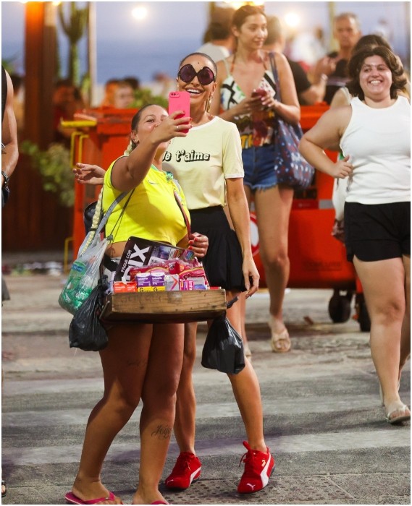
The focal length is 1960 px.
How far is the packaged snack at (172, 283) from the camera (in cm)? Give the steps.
Opposite edges: (171, 274), (171, 290)
Actual size ≈ 6.5 cm
Size in the image = 290 - 274 = 16 px
Distance = focal length * actual size / size in the image = 1960 * 6.5 / 16 = 796.2 cm
